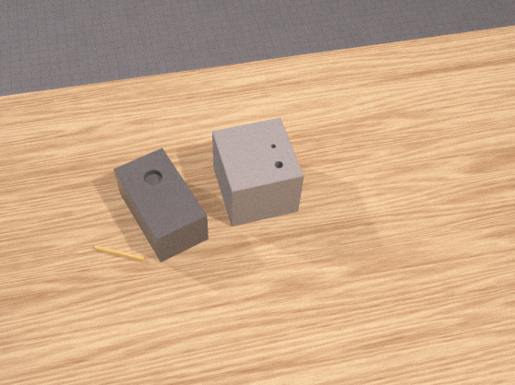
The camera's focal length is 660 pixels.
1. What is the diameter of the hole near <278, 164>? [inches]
About 0.3 inches.
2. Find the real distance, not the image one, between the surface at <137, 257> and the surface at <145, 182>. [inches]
About 2.4 inches.
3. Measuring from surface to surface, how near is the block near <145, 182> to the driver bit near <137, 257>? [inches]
About 0.4 inches.
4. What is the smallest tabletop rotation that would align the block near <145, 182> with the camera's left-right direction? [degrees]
About 59°.
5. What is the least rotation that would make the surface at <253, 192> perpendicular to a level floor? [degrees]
About 0°.
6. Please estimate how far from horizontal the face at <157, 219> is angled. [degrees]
About 0°.
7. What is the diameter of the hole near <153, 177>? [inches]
About 0.6 inches.
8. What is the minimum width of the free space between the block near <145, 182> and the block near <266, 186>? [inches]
About 0.9 inches.
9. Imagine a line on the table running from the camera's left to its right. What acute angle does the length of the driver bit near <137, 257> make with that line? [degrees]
About 14°.
